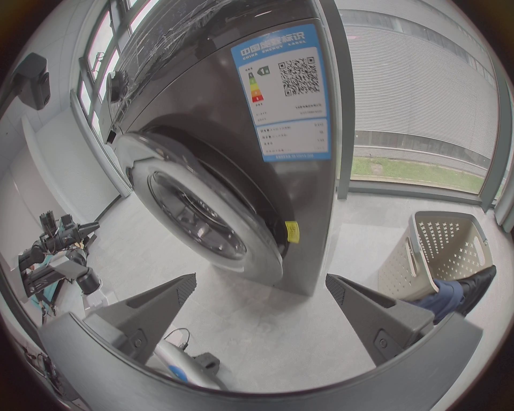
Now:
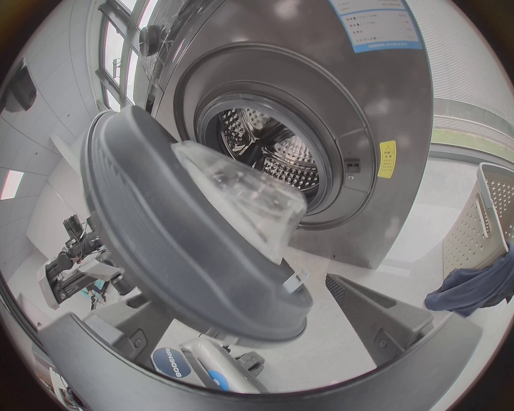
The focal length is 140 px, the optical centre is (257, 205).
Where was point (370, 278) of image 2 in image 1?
[309, 304]
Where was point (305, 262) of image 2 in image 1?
[249, 289]
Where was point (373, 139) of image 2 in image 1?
[280, 217]
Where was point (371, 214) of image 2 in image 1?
[291, 261]
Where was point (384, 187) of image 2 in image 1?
[295, 246]
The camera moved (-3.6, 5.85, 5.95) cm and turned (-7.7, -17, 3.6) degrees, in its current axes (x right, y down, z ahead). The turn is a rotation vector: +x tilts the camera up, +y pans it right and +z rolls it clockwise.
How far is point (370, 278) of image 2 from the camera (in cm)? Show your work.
In image 1: (309, 304)
Lens distortion: too large to triangulate
Depth by eye: about 37.2 cm
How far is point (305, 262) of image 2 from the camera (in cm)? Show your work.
In image 1: (249, 289)
Lens distortion: too large to triangulate
Depth by eye: about 55.1 cm
